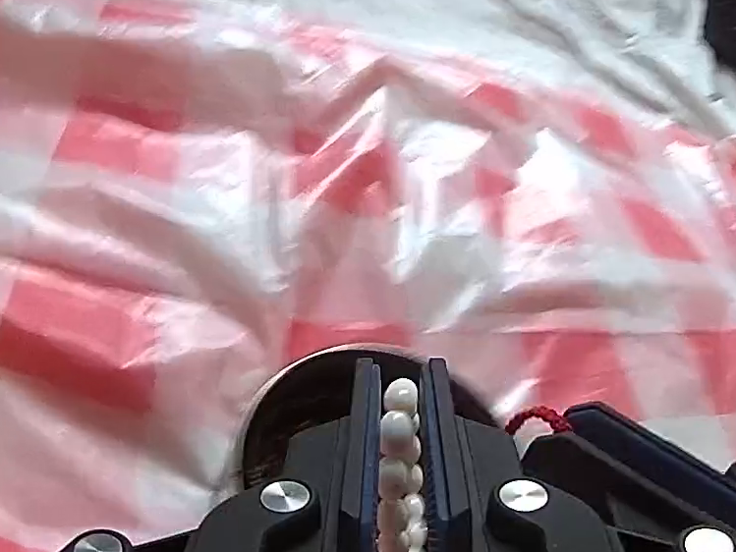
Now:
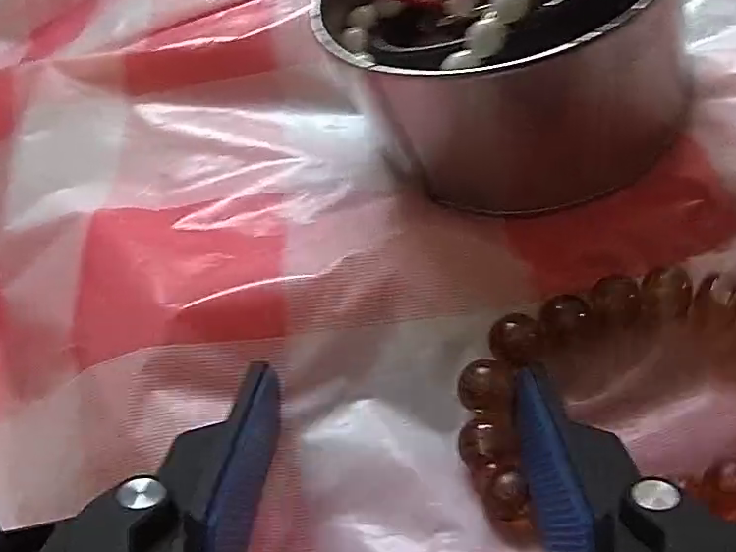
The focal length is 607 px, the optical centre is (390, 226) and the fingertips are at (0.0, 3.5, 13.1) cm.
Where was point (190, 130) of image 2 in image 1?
[50, 445]
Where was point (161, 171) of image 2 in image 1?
[14, 485]
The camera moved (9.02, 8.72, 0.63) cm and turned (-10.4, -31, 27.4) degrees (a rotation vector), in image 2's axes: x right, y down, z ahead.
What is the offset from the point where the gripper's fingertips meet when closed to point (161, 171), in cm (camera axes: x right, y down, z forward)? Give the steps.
Same point in image 1: (14, 485)
Lens distortion: too large to triangulate
Depth ≈ 17.7 cm
Right of the camera ≈ -7.0 cm
Down from the camera ≈ -1.7 cm
Offset = (right, down, depth) − fingertips = (-7.0, -1.7, 17.7) − (0.0, 3.5, 13.1) = (-7.0, -5.2, 4.6) cm
Between the fingers? no
